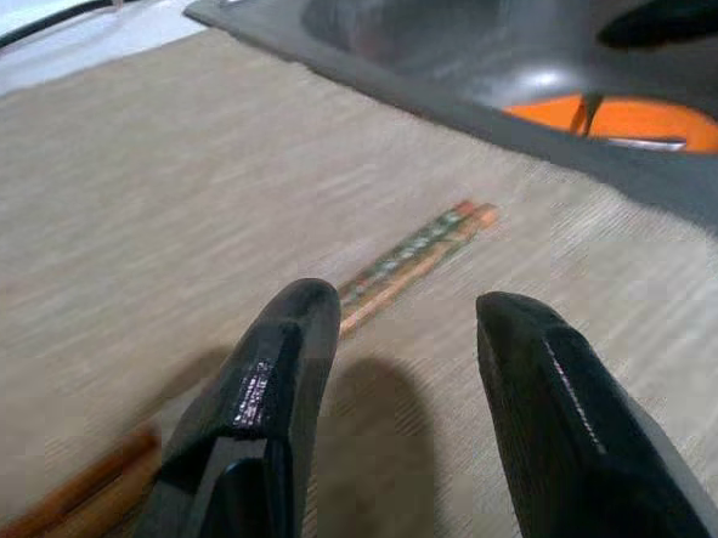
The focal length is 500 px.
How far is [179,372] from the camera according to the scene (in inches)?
4.93

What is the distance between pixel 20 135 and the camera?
0.746 ft

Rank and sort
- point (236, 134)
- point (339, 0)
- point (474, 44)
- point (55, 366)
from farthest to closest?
point (474, 44) > point (339, 0) > point (236, 134) > point (55, 366)

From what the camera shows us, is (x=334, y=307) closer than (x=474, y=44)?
Yes

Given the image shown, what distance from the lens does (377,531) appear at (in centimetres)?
9.3

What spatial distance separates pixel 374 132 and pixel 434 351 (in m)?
0.12

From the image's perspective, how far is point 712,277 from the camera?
0.448ft

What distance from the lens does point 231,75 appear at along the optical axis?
0.863ft

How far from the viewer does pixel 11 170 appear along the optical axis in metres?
0.20

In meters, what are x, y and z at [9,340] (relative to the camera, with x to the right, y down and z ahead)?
(-0.099, 0.020, 0.136)

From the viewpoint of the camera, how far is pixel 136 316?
0.14 m

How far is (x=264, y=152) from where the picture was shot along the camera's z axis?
202 mm

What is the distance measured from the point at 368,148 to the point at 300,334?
0.445ft

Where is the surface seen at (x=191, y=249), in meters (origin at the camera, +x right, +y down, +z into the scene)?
(-0.056, -0.006, 0.160)

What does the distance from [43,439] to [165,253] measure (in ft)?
0.21

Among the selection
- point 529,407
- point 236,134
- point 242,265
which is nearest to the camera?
point 529,407

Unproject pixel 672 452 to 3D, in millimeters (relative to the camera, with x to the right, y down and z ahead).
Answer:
(39, 23, 60)

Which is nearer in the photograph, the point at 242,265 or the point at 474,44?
the point at 242,265

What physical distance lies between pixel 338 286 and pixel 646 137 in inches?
15.97

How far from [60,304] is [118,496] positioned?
2.72 inches

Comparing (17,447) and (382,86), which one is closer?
(17,447)

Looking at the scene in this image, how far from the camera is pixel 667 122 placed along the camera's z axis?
442mm

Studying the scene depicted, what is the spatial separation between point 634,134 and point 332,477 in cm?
45.0
